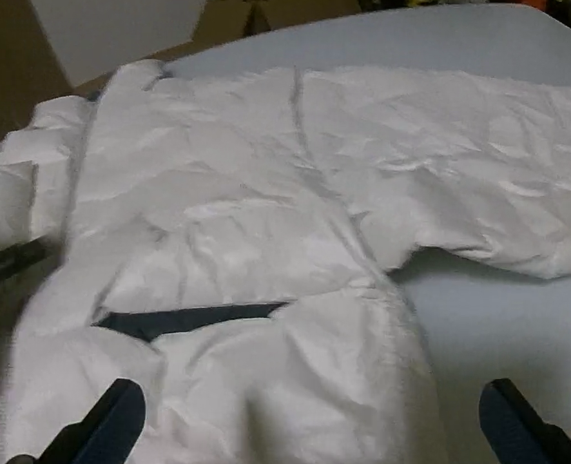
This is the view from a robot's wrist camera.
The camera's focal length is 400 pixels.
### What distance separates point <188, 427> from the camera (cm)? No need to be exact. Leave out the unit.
19

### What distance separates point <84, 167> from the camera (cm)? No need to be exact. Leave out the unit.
39

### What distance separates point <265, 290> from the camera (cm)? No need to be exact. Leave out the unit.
23

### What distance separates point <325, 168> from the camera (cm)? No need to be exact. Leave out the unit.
32

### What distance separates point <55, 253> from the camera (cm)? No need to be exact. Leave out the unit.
32

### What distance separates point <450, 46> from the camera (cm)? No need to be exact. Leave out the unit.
50

